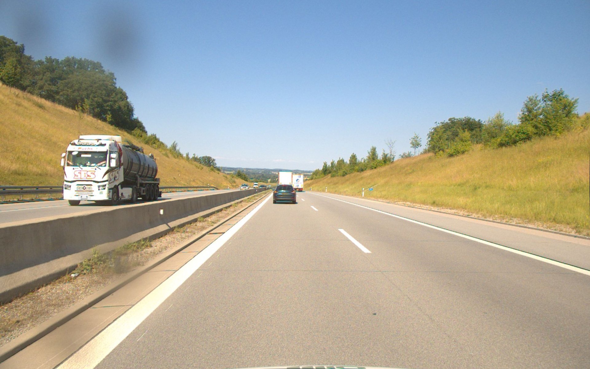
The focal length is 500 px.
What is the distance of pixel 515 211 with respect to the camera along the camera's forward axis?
24191 mm

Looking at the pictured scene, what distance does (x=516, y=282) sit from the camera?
7.93 m

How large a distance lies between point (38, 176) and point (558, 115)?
43.4m

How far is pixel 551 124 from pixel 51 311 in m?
42.7

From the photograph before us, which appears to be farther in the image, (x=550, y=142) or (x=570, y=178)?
(x=550, y=142)

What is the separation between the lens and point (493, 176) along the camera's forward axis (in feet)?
116

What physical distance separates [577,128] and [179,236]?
3358cm

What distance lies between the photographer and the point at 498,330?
5285 mm

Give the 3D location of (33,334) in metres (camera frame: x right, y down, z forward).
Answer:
(-2.68, 1.47, 4.98)

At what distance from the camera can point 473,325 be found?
5.47 m

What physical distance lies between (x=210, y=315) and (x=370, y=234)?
10073 mm

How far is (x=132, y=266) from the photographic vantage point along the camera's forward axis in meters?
8.84

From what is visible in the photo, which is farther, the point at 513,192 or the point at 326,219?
the point at 513,192

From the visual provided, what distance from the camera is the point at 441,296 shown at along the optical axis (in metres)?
6.88

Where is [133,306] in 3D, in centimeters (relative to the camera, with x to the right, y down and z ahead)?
(-205, 147, 611)

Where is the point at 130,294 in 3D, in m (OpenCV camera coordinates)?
(-2.36, 1.50, 6.92)

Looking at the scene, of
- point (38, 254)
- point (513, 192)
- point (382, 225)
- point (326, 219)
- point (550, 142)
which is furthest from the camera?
point (550, 142)

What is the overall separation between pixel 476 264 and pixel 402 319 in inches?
186

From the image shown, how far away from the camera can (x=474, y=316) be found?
5.86 meters

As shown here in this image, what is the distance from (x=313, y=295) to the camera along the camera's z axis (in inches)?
272

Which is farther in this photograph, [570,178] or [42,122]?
[42,122]

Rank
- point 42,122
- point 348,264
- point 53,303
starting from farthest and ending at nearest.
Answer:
point 42,122, point 348,264, point 53,303

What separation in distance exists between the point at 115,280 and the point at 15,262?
1.54 meters
